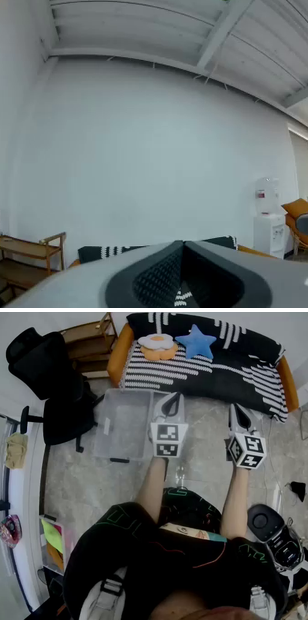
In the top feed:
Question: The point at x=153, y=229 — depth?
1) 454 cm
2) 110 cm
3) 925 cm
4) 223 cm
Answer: 2

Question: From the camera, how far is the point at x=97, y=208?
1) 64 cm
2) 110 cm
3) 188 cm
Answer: 2

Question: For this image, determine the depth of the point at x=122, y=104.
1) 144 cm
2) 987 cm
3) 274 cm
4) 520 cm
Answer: 1

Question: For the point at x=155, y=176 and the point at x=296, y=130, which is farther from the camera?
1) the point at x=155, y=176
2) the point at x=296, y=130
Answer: 2

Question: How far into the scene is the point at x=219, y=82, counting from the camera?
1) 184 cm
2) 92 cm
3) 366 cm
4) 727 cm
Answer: 1

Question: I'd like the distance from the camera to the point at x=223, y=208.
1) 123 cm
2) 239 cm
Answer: 1

